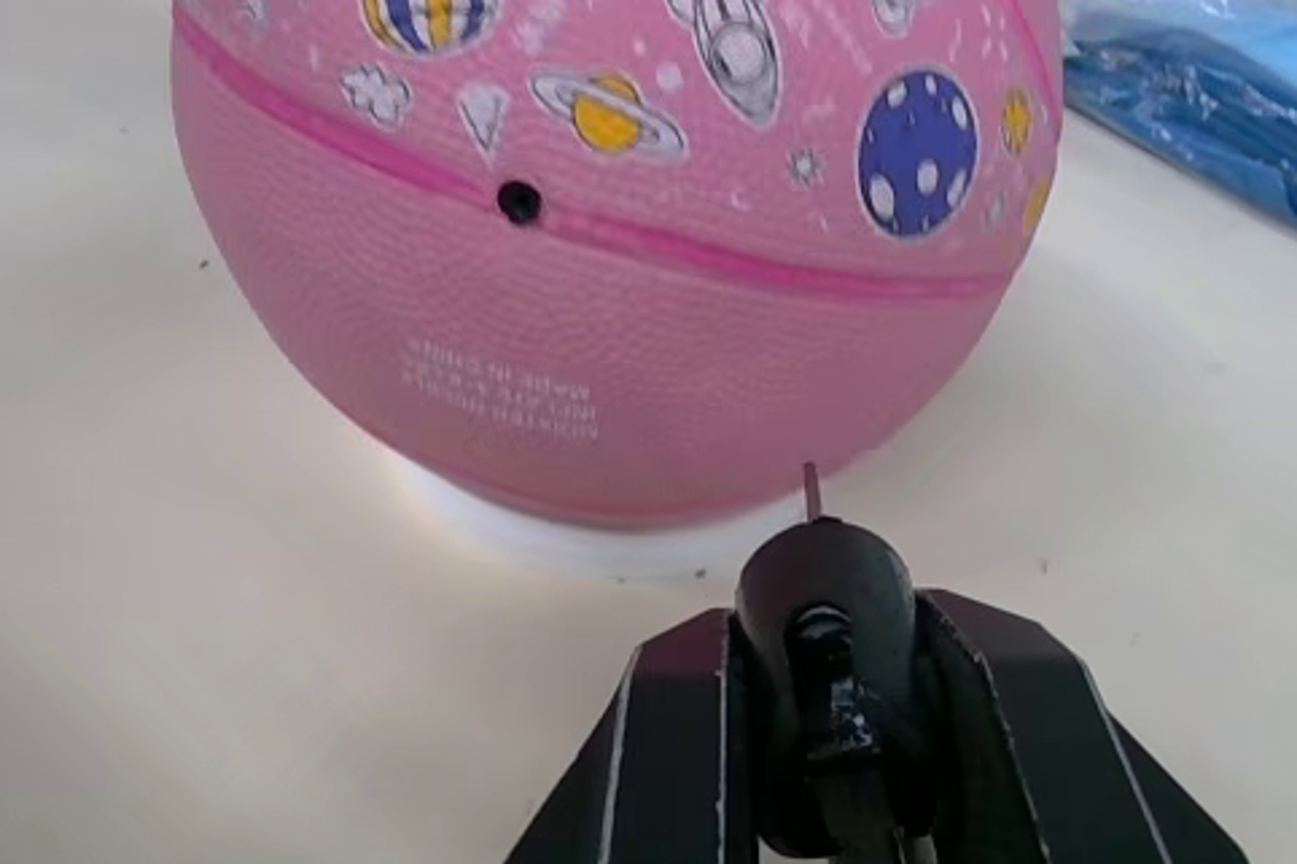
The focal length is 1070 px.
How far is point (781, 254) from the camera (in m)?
0.155
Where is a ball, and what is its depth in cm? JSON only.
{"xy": [628, 222], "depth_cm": 14.6}
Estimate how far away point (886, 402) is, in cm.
19.1
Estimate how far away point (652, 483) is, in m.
0.186
